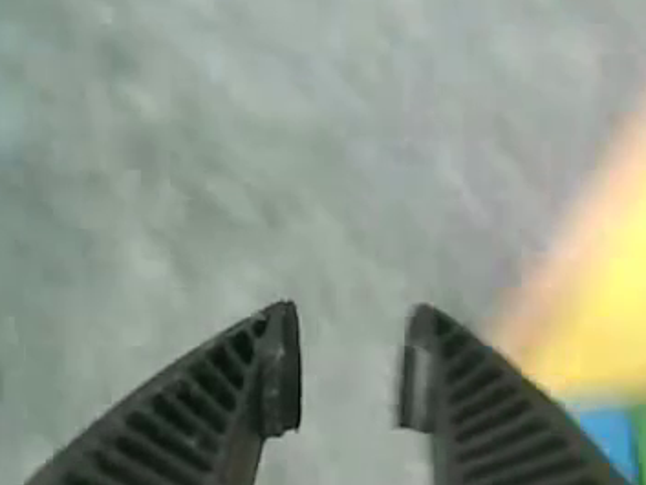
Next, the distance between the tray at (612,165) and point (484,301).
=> 49 millimeters
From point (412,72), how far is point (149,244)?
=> 82 millimeters
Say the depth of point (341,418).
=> 221 millimeters
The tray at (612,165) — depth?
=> 217 millimeters
